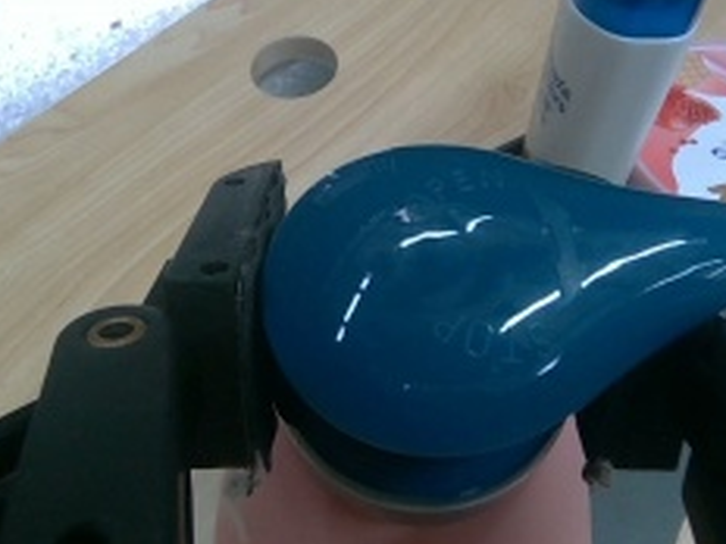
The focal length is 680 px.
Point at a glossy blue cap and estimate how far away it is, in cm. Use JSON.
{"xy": [483, 279], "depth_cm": 7.4}
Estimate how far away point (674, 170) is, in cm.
24.6
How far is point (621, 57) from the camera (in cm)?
18.3
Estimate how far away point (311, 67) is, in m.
0.402
